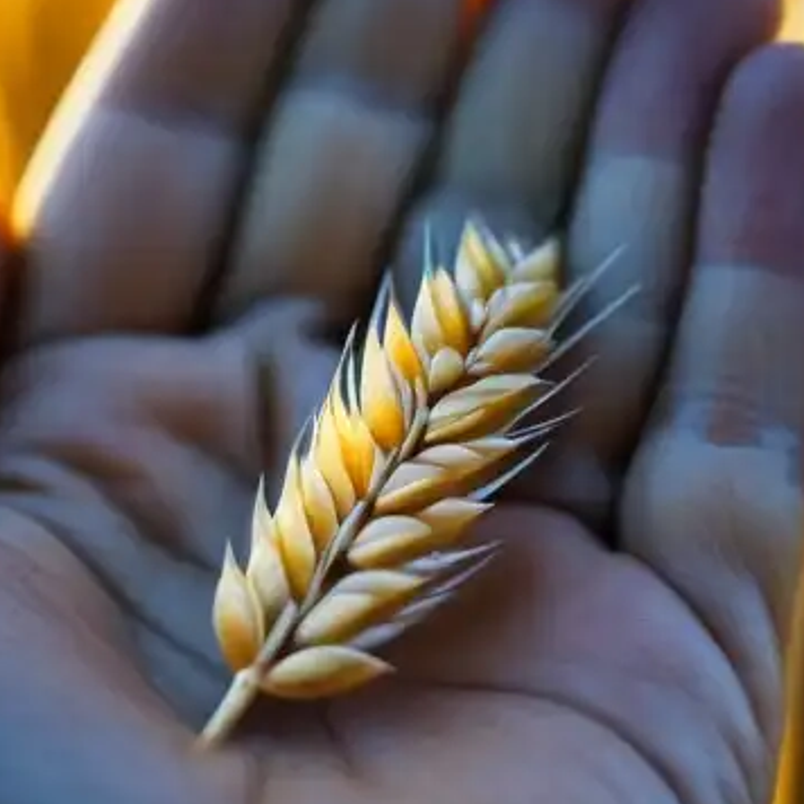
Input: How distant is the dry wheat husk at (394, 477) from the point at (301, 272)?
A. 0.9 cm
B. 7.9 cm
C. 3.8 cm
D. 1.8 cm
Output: B
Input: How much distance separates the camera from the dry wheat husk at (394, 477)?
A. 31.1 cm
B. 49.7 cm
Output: A
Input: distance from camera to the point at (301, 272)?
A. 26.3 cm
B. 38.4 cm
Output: B
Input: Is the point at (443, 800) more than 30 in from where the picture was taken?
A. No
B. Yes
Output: A
